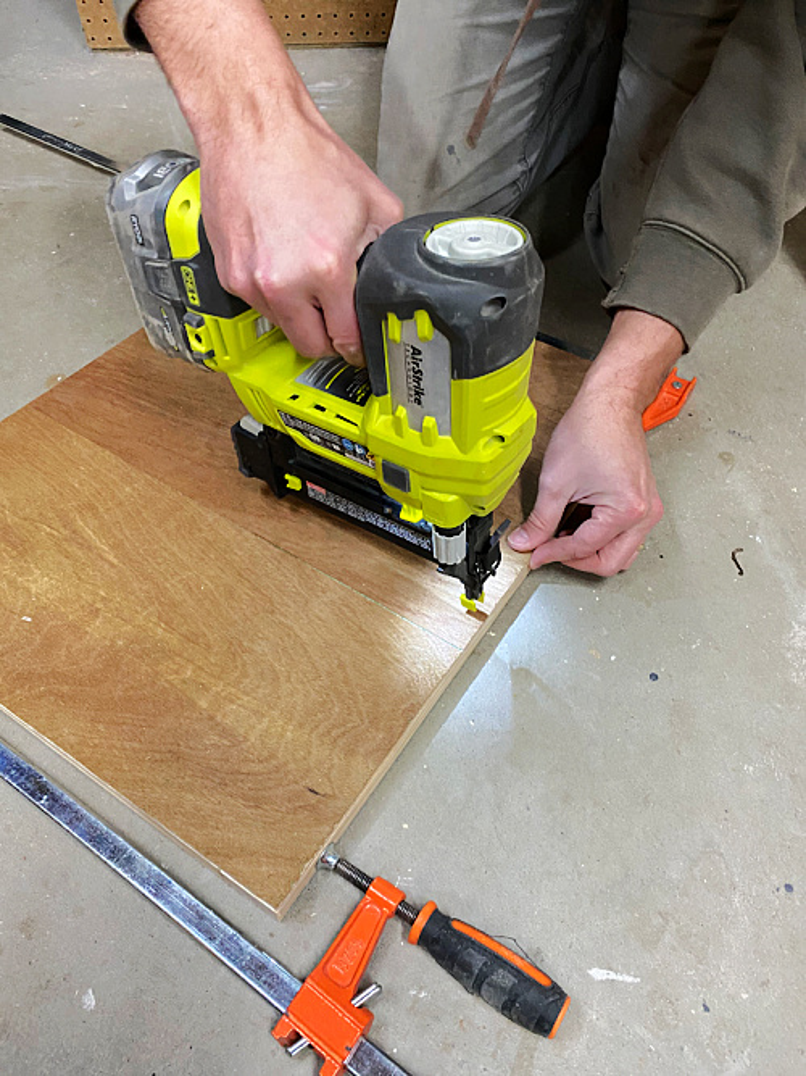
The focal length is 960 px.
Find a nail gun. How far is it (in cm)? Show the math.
Location: (374, 415)
Opposite edges: (107, 205), (519, 467)
Apparent size = √((519 - 107)² + (467 - 205)²) = 488 px
Physical size ≈ 28.1 cm
Depth = focal length × physical size / apparent size = 960 × 28.1 / 488 = 55.3 cm
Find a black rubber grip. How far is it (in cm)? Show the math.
Location: (494, 975)
Opposite edges: (424, 926), (556, 1020)
Apparent size = √((556 - 424)² + (1020 - 926)²) = 162 px
Physical size ≈ 8.9 cm
Depth = focal length × physical size / apparent size = 960 × 8.9 / 162 = 52.7 cm
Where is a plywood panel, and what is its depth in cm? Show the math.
Location: (205, 471)
Opposite edges: (79, 371), (473, 629)
Apparent size = √((473 - 79)² + (629 - 371)²) = 471 px
Physical size ≈ 35.5 cm
Depth = focal length × physical size / apparent size = 960 × 35.5 / 471 = 72.4 cm
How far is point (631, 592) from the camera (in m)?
0.703
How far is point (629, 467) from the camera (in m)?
0.609
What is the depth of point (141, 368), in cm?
78.3
